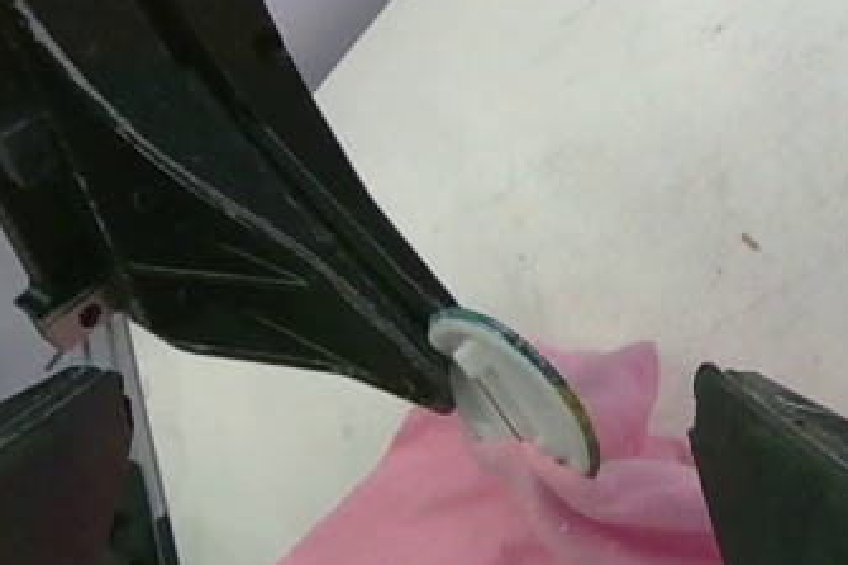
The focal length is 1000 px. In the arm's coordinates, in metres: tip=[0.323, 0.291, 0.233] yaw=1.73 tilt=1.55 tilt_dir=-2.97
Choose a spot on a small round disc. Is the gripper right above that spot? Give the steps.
Small round disc: at (510, 391)
Where the gripper would land: (578, 465)
Error right in the image: about -0.008 m
Error up in the image: about 0.014 m
Image right, in the arm's axes = (cos(yaw), sin(yaw)) = (cos(1.73), sin(1.73)) = (-0.159, 0.987)
Image up, in the arm's axes = (-sin(yaw), cos(yaw)) = (-0.987, -0.159)
Move = error right * image right + error up * image up = -0.008 * (-0.159, 0.987) + 0.014 * (-0.987, -0.159) = (-0.013, -0.010) m
New position = tip + move = (0.323, 0.291) + (-0.013, -0.010) = (0.310, 0.281) m
Distance to move = sqrt((-0.013)^2 + (-0.010)^2) = 0.016 m
Lined up (within 0.02 m)? 0.016 < 0.02, so yes
